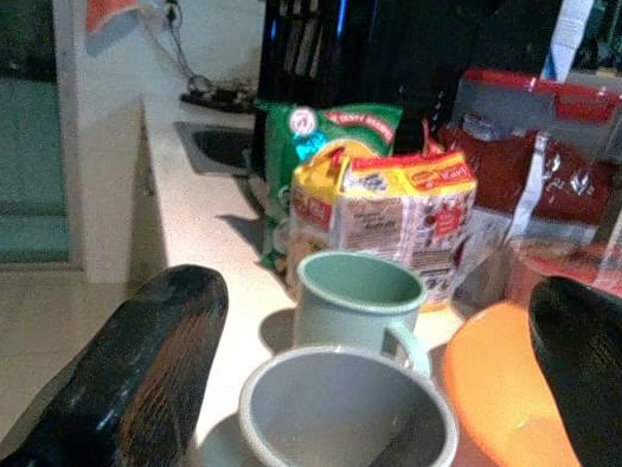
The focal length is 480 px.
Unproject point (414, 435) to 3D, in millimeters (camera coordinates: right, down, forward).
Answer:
(44, 87, 202)

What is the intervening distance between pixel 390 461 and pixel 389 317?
7.6 cm

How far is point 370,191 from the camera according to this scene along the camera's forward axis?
0.360m

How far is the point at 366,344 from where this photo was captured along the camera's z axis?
268 millimetres

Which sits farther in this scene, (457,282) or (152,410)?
(457,282)

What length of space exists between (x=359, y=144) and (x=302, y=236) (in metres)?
0.102

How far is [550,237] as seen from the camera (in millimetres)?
417

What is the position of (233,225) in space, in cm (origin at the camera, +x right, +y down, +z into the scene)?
(-8.9, -0.9, 57.3)

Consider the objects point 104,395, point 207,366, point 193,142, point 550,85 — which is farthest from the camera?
point 193,142

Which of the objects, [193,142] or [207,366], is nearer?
[207,366]

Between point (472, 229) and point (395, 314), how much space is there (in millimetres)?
185

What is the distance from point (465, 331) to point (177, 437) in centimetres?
24.7

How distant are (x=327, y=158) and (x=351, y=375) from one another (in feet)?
0.664

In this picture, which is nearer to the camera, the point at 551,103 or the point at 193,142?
the point at 551,103

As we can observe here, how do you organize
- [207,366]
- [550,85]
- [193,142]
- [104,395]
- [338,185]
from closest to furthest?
[104,395] → [207,366] → [338,185] → [550,85] → [193,142]

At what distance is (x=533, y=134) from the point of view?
40.5cm

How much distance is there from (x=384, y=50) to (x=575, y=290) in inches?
16.99

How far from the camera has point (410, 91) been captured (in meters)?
0.496

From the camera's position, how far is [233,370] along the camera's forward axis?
12.51 inches

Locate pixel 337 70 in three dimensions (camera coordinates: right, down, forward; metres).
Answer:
(0.026, -0.161, 0.483)

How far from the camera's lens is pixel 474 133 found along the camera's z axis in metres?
0.450

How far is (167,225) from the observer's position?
0.545 meters

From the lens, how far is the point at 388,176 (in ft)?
1.248
